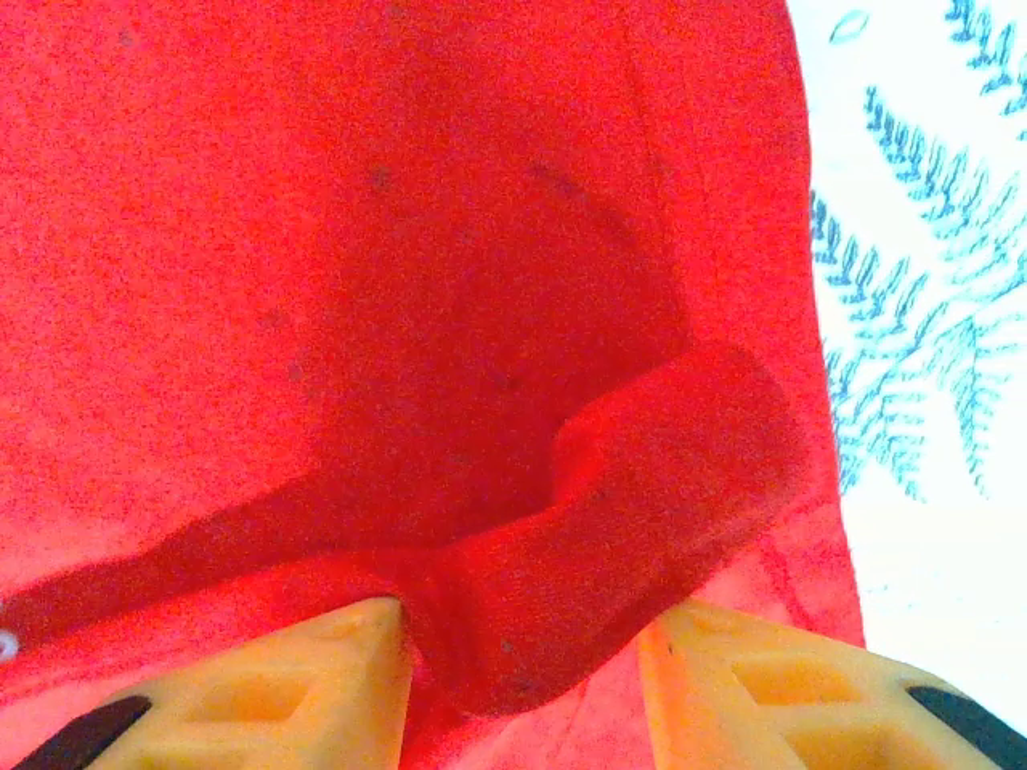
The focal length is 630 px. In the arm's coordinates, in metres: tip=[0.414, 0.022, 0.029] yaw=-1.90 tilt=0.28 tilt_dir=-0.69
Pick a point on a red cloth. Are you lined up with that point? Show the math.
Red cloth: at (674, 483)
Spot straight below the gripper: (526, 623)
Error right in the picture ≈ 0.023 m
Error up in the picture ≈ 0.020 m
Picture right, in the arm's axes = (cos(yaw), sin(yaw)) = (cos(-1.90), sin(-1.90)) = (-0.323, -0.946)
Picture up, in the arm's axes = (-sin(yaw), cos(yaw)) = (0.946, -0.323)
Move = error right × picture right + error up × picture up = 0.023 × (-0.323, -0.946) + 0.020 × (0.946, -0.323) = (0.011, -0.028) m
Goal = tip + move = (0.414, 0.022) + (0.011, -0.028) = (0.425, -0.006) m
Length of the move = √(0.011² + (-0.028)²) = 0.030 m
Lined up (within 0.02 m)? 0.030 ≥ 0.02, so no
